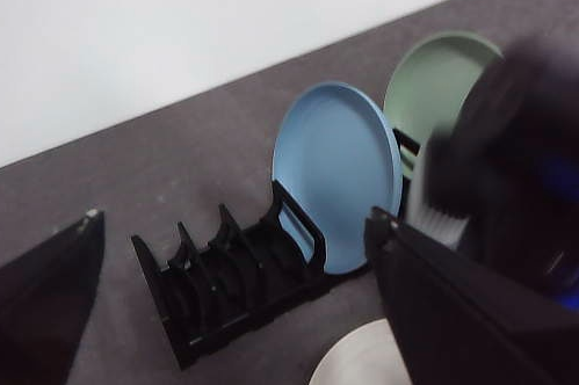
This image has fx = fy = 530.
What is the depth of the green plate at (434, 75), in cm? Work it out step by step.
Real size ≈ 13.4 cm
Edges: (401, 130), (468, 33)
Size in pixels = √((468 - 401)² + (130 - 33)²) = 118 px
Distance from the camera = focal length × real size / size in pixels = 530 × 13.4 / 118 = 60.2 cm
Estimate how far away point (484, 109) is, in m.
0.259
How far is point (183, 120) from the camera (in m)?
0.874
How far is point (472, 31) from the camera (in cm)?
93.5
